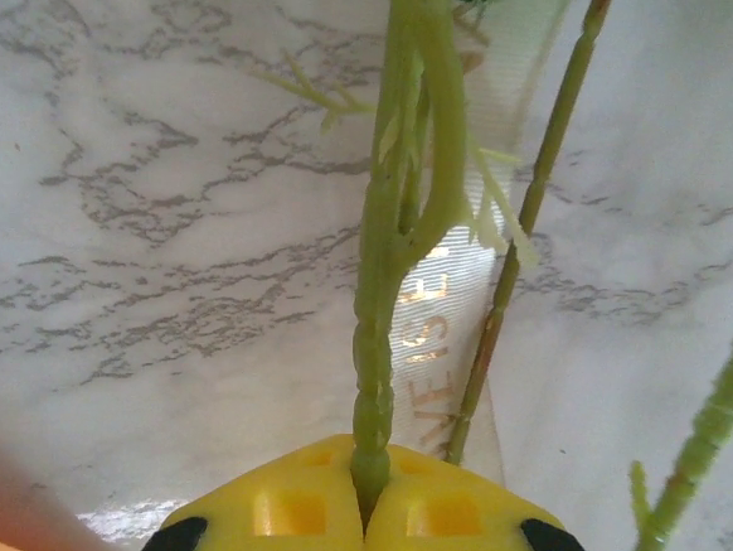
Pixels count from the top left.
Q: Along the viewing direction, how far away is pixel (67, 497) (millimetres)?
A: I'd say 88 mm.
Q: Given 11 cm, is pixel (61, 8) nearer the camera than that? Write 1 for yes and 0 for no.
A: 1
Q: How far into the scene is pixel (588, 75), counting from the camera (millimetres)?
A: 97 mm.
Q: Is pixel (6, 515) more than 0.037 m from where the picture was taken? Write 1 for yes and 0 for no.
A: 1
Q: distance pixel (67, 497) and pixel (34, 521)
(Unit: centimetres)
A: Somewhere around 0.7 cm.
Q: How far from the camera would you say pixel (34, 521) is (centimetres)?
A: Roughly 8.7 cm.
